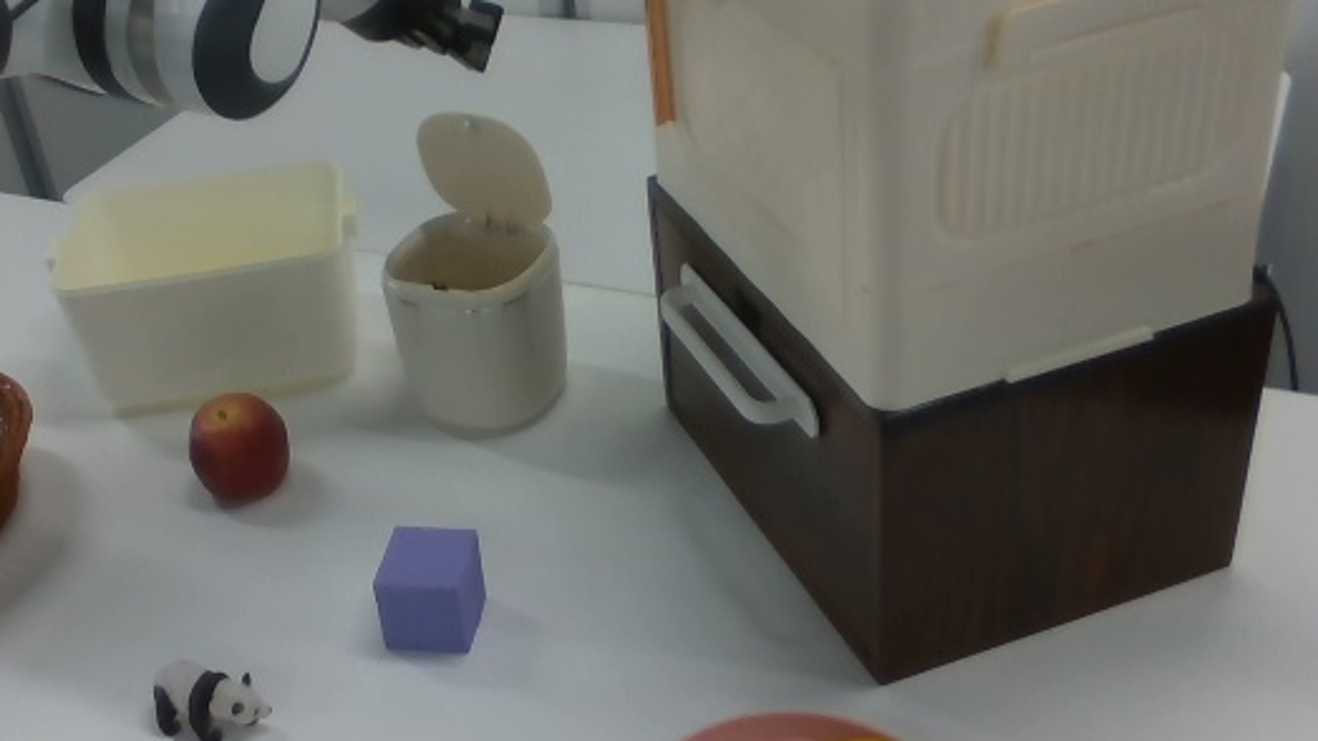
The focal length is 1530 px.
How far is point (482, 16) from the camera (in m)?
1.029
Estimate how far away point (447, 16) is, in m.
1.019
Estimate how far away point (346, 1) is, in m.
0.945
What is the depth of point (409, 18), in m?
0.999
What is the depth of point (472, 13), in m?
1.027
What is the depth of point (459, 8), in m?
1.026
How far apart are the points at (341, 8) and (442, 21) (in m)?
0.093
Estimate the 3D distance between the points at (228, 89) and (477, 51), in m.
0.266
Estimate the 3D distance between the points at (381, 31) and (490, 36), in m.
0.076
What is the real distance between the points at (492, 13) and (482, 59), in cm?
8.8
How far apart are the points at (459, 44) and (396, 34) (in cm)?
8.6
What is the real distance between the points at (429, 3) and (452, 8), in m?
0.025
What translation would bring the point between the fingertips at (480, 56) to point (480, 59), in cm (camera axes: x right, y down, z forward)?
0.0, 0.6, -2.0
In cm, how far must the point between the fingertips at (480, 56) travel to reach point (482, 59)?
2.2
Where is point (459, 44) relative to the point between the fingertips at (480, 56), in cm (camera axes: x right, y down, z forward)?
-1.3, 0.2, -5.3
